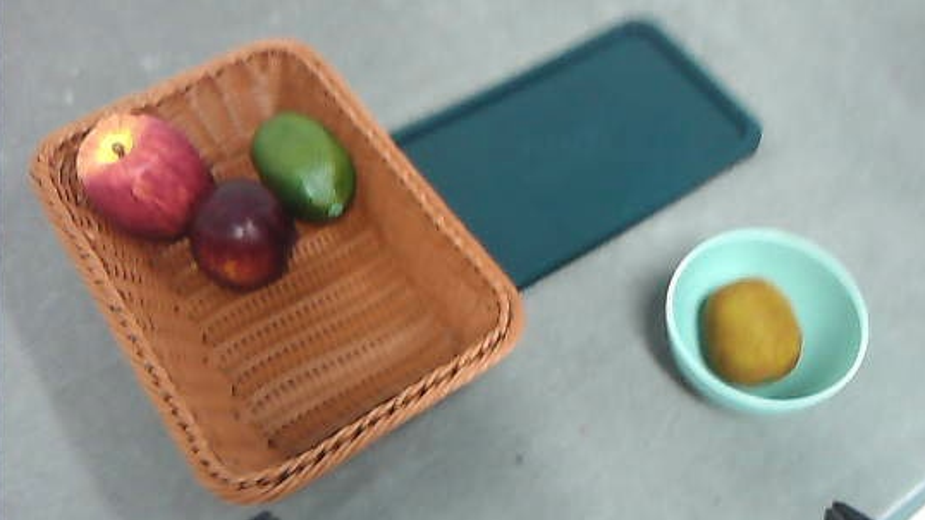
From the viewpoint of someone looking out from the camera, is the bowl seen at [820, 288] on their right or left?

right

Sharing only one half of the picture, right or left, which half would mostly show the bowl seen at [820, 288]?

right

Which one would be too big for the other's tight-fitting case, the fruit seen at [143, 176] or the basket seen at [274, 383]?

the basket

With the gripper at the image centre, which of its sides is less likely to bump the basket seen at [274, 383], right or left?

right

